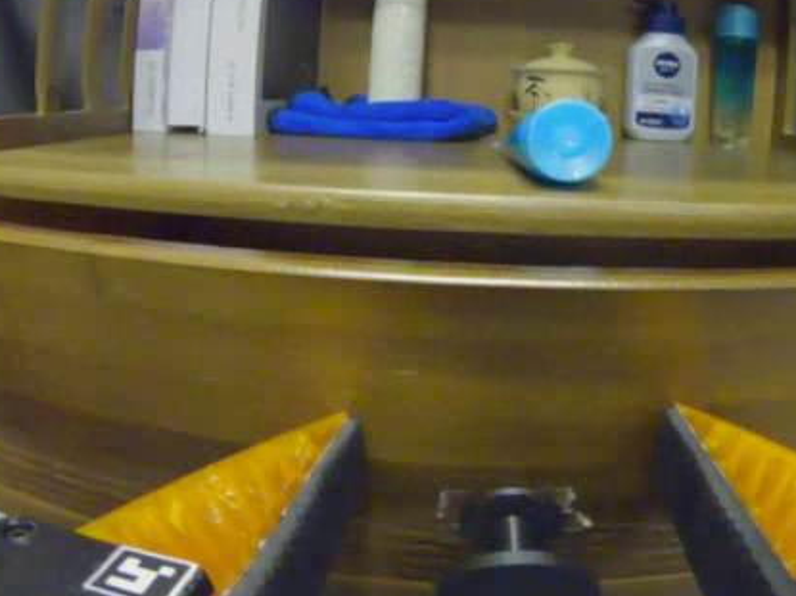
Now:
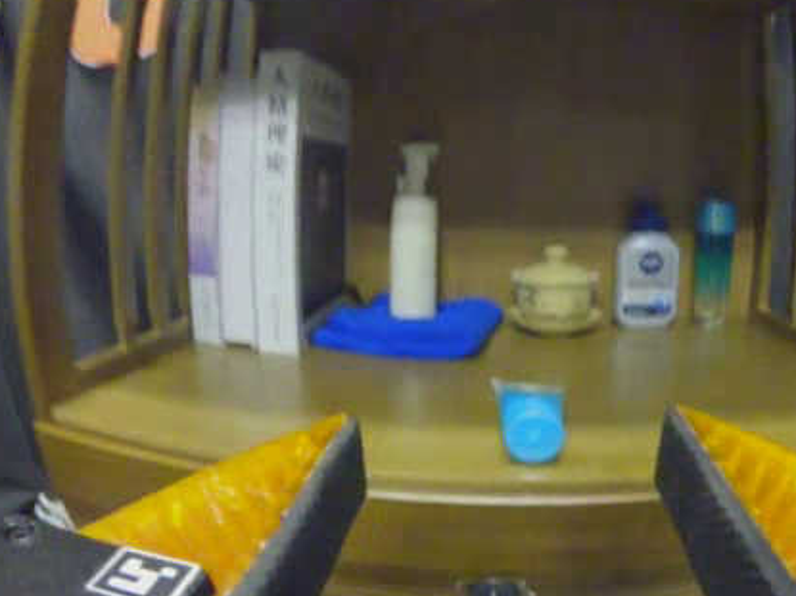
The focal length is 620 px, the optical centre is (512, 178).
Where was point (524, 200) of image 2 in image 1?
[520, 10]
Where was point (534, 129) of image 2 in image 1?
out of view
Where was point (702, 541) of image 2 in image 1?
on the gripper
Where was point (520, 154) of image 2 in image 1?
out of view
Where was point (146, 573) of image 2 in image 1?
on the gripper
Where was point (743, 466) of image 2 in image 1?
on the gripper
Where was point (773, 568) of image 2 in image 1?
on the gripper
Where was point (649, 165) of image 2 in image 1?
out of view
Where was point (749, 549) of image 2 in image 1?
on the gripper
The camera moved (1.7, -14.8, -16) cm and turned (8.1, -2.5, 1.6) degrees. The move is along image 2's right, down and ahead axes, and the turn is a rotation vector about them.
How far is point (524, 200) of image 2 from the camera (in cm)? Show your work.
In image 1: (520, 10)
Lens distortion: too large to triangulate
Depth by eye ≈ 77.2 cm
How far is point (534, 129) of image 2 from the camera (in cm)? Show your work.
In image 1: out of view, so can't triangulate
Depth by eye ≈ 77.1 cm
